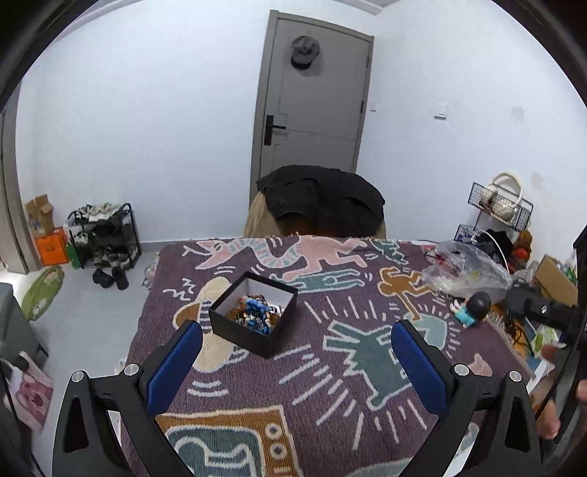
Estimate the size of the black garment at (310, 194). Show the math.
True size ≈ 48.9 cm
Edge pixels: (257, 181), (383, 214)
Size in the image = √((383 − 257)² + (214 − 181)²) = 130 px
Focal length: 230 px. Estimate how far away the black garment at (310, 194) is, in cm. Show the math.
Distance = focal length × true size ÷ size in the image = 230 × 48.9 ÷ 130 = 86.5 cm
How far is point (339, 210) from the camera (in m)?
0.800
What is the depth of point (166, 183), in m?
1.494
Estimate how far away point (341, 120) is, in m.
1.578
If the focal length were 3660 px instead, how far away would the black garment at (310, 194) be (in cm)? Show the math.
Distance = focal length × true size ÷ size in the image = 3660 × 48.9 ÷ 130 = 1376.7 cm
